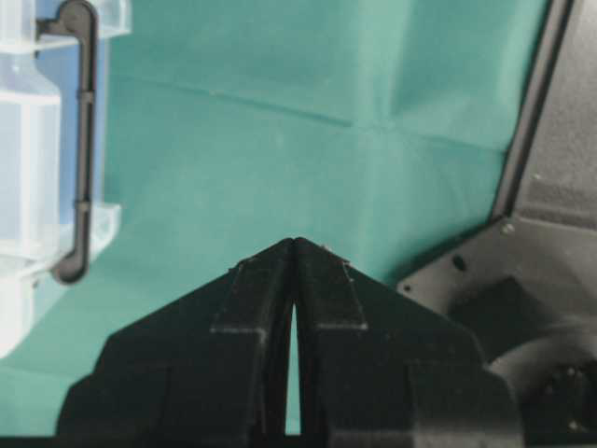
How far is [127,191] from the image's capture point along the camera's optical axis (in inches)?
17.03

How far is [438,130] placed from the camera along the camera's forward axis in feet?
1.342

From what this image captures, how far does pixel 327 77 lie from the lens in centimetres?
40.2

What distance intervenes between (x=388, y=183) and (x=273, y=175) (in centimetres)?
8.0

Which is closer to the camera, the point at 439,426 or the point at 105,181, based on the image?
the point at 439,426

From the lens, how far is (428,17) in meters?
0.387

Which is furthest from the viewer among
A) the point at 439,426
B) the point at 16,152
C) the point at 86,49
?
the point at 86,49

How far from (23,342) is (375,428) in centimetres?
45.9

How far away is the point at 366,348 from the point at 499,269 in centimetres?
35.1

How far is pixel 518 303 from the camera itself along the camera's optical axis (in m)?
0.410

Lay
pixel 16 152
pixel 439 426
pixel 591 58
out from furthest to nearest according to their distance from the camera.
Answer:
pixel 591 58 → pixel 16 152 → pixel 439 426

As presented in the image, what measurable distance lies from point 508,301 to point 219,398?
1.225 ft

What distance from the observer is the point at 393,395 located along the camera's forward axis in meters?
0.078

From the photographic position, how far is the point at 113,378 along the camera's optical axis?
3.13 inches

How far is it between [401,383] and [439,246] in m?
0.367

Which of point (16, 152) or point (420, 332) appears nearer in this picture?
point (420, 332)

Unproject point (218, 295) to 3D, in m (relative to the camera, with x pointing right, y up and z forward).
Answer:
(-0.014, -0.011, 0.108)

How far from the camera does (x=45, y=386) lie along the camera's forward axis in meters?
0.488

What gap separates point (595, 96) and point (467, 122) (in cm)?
8.3

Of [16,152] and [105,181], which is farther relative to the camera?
[105,181]

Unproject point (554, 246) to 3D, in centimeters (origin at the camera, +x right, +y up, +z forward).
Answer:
(17.3, -1.0, 40.3)

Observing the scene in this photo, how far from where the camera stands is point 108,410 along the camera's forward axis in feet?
0.257

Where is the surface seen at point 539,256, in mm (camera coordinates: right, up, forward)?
(164, -16, 406)
